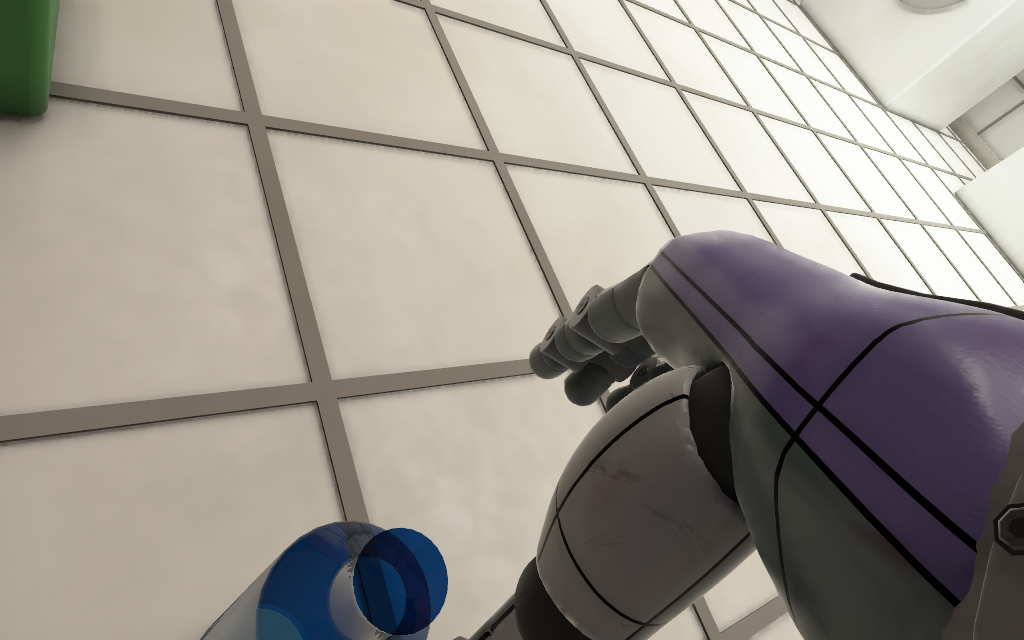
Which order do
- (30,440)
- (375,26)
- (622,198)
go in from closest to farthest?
(30,440) → (375,26) → (622,198)

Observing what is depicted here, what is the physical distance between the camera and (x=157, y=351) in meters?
0.44

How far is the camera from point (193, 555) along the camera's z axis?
381 millimetres

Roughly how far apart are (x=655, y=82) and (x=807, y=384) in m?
1.28

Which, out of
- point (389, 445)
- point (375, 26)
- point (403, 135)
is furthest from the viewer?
point (375, 26)

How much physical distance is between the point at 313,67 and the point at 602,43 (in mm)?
692

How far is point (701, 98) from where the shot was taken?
132.1 centimetres

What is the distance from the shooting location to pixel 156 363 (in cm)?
43.1

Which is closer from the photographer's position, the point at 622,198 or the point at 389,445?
the point at 389,445

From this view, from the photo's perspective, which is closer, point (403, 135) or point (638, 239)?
point (403, 135)

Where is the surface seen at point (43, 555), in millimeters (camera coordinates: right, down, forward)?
(-267, 134, 343)

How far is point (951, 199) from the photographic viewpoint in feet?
6.90

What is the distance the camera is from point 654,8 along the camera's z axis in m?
1.48

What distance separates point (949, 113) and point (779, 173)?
1.88 meters

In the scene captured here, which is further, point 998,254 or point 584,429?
point 998,254

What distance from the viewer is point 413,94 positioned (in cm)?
76.8

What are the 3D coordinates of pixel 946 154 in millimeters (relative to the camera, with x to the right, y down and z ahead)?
(1816, -692, 2519)

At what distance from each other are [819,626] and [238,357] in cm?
46.9

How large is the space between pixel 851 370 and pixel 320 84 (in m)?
0.72

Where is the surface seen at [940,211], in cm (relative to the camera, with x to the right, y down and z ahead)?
(136.4, -34.5, 191.8)

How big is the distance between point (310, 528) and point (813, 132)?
1673 millimetres

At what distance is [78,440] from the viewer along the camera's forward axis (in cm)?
38.2

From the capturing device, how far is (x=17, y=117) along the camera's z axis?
475 millimetres
